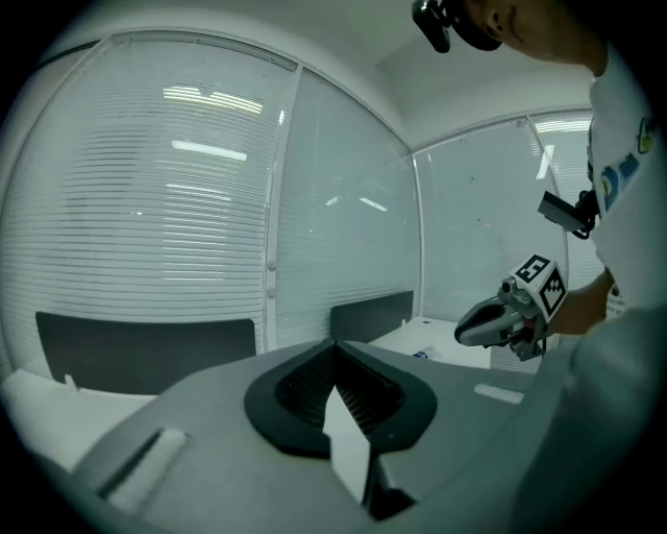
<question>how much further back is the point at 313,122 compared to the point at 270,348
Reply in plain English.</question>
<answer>140 mm farther.</answer>
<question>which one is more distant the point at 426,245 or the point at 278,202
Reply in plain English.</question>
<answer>Farther: the point at 426,245</answer>
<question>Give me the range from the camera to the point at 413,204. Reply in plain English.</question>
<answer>I'd estimate 1231 mm.</answer>
